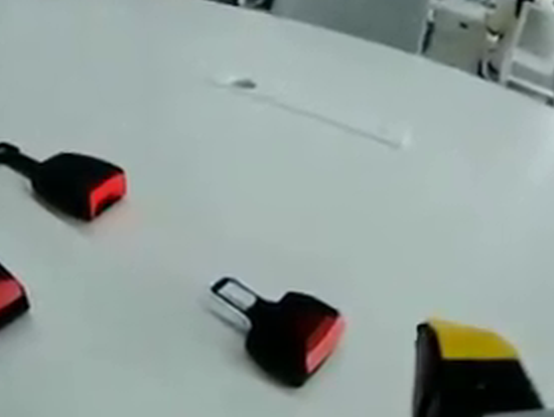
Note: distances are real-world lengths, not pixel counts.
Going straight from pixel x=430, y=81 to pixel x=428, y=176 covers forty-seven centimetres.
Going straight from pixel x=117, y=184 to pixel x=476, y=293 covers thirty-two centimetres.
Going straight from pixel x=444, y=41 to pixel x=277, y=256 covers two hundred seventy-eight centimetres.
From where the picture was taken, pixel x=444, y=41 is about two hundred sixty centimetres away.
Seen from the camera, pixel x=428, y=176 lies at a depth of fifty centimetres.
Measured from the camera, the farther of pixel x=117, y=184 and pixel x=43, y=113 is pixel x=43, y=113.
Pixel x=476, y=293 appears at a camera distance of thirty-five centimetres.
